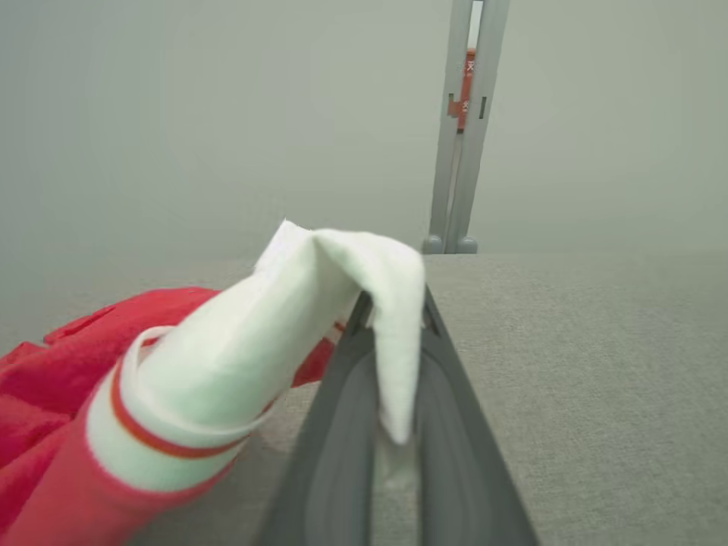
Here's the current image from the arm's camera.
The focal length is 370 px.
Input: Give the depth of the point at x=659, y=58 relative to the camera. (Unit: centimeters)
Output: 55.5
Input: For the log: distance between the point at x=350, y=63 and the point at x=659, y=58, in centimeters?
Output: 50.4
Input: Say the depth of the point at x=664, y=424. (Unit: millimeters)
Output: 221
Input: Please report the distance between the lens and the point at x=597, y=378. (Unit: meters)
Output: 0.253
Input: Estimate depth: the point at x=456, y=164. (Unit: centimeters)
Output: 64.8
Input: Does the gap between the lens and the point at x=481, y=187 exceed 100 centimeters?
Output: No.
